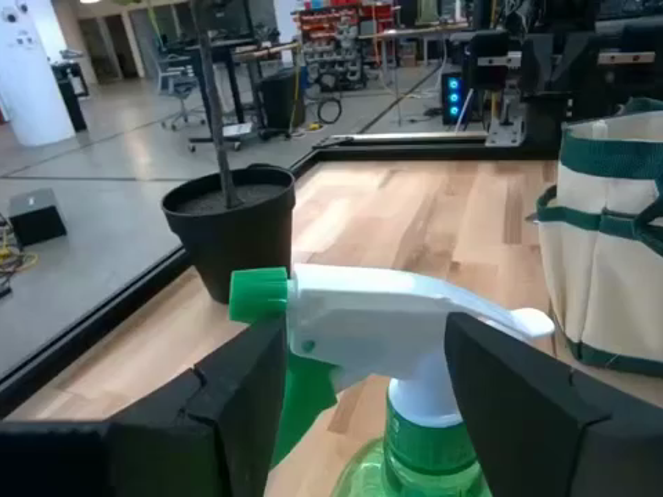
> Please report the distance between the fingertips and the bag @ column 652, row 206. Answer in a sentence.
I estimate 18.5 cm.
